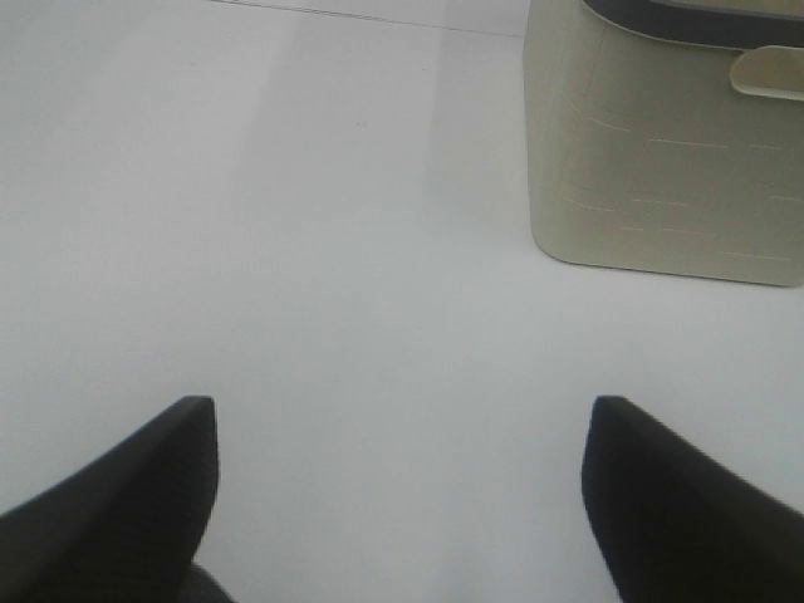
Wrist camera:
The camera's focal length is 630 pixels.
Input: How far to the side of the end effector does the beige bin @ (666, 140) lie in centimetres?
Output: Right 16.1 cm
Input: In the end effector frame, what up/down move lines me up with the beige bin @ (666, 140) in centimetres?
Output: Up 1.6 cm
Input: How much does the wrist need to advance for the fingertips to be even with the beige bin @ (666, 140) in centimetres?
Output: 27.3 cm
